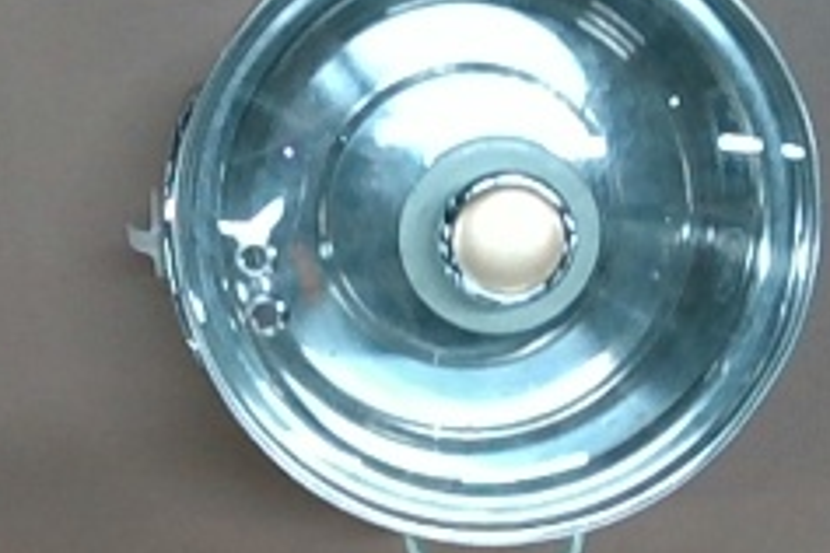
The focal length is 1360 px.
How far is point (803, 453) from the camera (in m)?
0.648
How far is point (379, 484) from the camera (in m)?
0.532
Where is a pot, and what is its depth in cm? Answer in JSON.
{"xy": [481, 239], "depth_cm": 45.6}
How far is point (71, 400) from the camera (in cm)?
65.8
